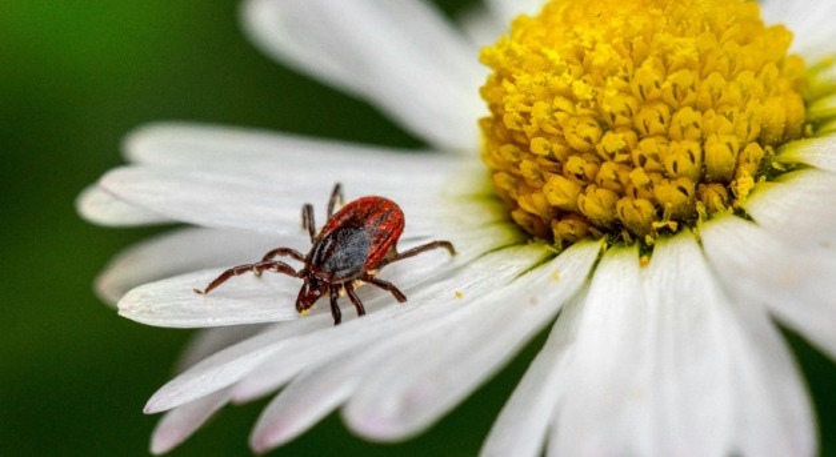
> What's the straight distance from the white daisy petal seen at column 282, row 289 over to the point at column 684, row 169?
1.1 cm
> What distance separates the white daisy petal seen at column 282, row 289 from the camera?
Options: 4.7 cm | 2.7 cm | 0.9 cm | 1.6 cm
4.7 cm
> Depth reading at the point at column 642, row 16?
Options: 3.0 cm | 1.8 cm | 1.2 cm | 4.7 cm
4.7 cm
> How far away does the point at column 635, row 345 sit from the point where this was shot?
Options: 4.0 cm | 2.3 cm | 1.4 cm
4.0 cm
> Is the gap between the camera and the point at column 382, row 177 smaller than 11 cm?
Options: No | Yes
Yes
> The point at column 635, row 345 to the point at column 642, row 16, how far?
1.1 cm
> What's the depth of the point at column 684, row 169 in this frame?
Options: 6.6 cm | 4.5 cm | 3.1 cm | 2.2 cm
4.5 cm
